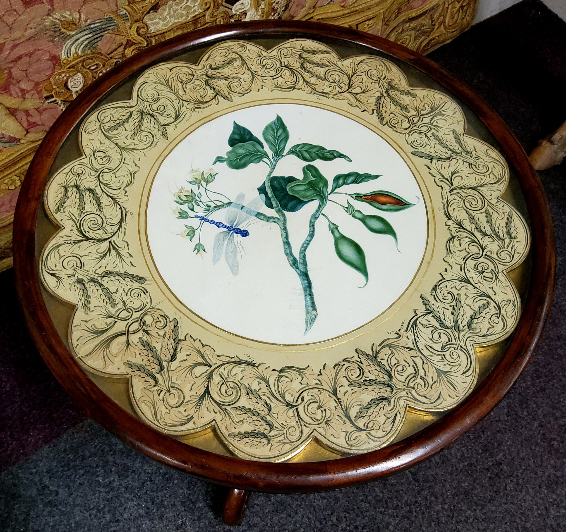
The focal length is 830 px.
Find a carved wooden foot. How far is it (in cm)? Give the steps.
Pixel: (235, 506)
Edge pixels: (229, 525), (241, 489)
Span in the image = √((241 − 229)² + (525 − 489)²) = 38 px
True span ≈ 5.0 cm
Distance = focal length × true span / span in the image = 830 × 5.0 / 38 = 109.2 cm
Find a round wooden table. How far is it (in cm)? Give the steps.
Pixel: (255, 401)
Edge pixels: (13, 239), (552, 270)
Span in the image = √((552 − 13)² + (270 − 239)²) = 540 px
True span ≈ 59.4 cm
Distance = focal length × true span / span in the image = 830 × 59.4 / 540 = 91.3 cm
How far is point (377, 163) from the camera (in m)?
0.980
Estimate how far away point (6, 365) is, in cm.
129.7
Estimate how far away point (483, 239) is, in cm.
93.7
